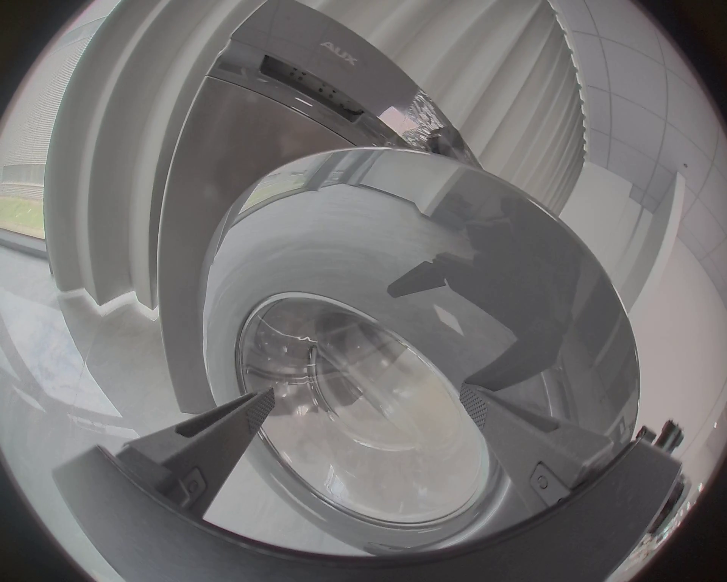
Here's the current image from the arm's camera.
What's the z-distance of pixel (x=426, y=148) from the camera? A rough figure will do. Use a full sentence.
In camera coordinates, pixel (x=426, y=148) has a depth of 22 cm.
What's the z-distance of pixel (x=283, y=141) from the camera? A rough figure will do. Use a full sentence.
In camera coordinates, pixel (x=283, y=141) has a depth of 17 cm.
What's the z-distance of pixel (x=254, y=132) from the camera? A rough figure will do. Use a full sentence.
In camera coordinates, pixel (x=254, y=132) has a depth of 15 cm.
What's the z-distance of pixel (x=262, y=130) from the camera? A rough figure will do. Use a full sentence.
In camera coordinates, pixel (x=262, y=130) has a depth of 15 cm.
